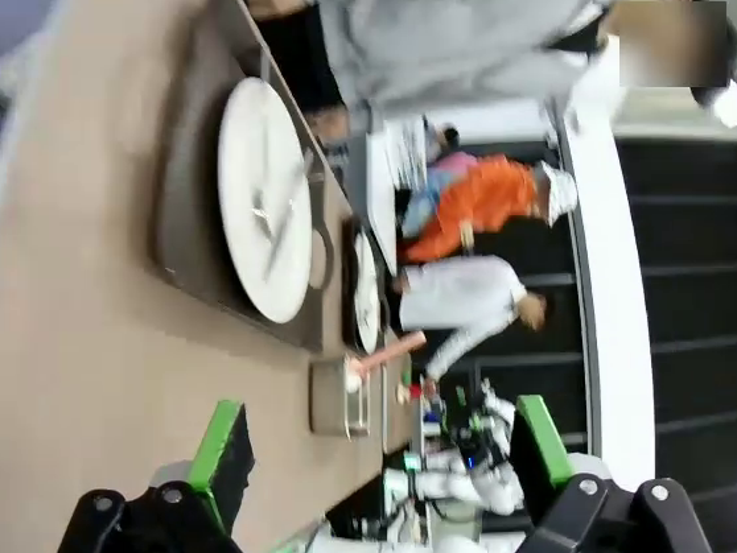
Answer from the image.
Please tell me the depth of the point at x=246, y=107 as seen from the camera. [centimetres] 46.9
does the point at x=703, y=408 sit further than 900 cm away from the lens no
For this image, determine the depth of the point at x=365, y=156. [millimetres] 1527
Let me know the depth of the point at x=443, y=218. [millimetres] 2046
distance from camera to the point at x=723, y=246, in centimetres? 417.1
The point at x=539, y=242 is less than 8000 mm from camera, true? yes
